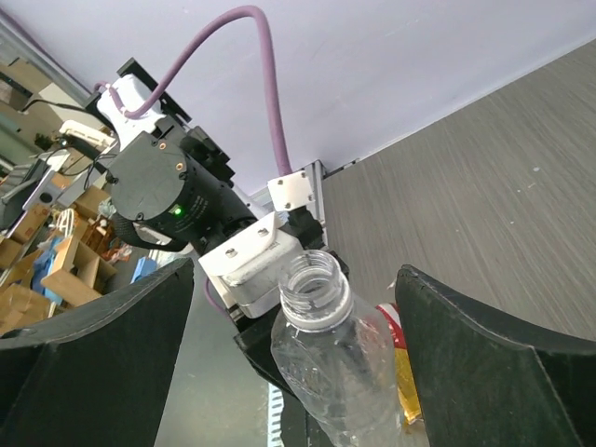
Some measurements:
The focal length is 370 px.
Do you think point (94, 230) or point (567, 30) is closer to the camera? point (567, 30)
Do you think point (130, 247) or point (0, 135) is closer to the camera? point (130, 247)
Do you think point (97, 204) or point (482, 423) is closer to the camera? point (482, 423)
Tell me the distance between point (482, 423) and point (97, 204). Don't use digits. three hundred eighty-eight centimetres
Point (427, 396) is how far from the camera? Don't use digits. eleven centimetres
